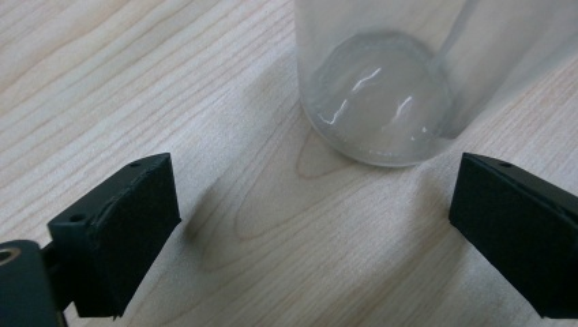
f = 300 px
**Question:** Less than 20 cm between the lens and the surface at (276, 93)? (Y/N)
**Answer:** Y

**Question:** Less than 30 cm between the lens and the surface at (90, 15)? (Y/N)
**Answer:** Y

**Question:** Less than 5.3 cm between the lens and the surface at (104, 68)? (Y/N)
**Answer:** N

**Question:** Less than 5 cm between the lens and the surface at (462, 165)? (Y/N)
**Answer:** N

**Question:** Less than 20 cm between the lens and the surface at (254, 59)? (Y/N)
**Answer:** Y

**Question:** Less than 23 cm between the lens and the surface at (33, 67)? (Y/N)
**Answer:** Y

